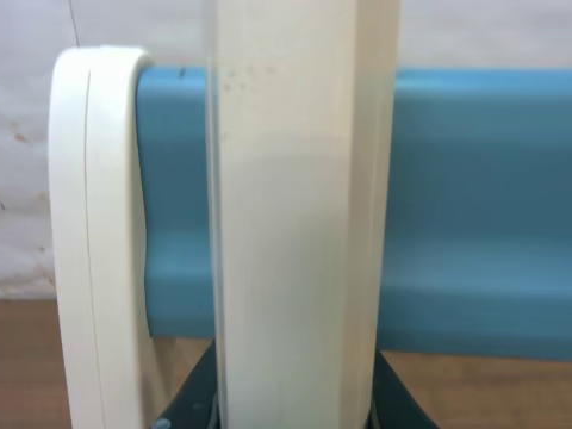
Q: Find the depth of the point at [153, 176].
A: The point at [153, 176] sits about 0.087 meters away.
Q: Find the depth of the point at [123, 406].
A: The point at [123, 406] sits about 0.098 meters away.
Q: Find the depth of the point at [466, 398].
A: The point at [466, 398] sits about 0.325 meters away.
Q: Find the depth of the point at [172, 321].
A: The point at [172, 321] sits about 0.093 meters away.
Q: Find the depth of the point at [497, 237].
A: The point at [497, 237] sits about 0.085 meters away.
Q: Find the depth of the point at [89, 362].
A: The point at [89, 362] sits about 0.094 meters away.
